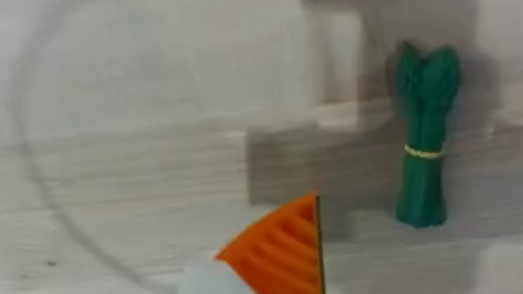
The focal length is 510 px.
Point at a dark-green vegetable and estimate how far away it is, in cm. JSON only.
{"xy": [423, 135], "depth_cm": 27.2}
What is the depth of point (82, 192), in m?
0.299
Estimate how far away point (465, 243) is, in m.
0.307
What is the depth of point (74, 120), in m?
0.291
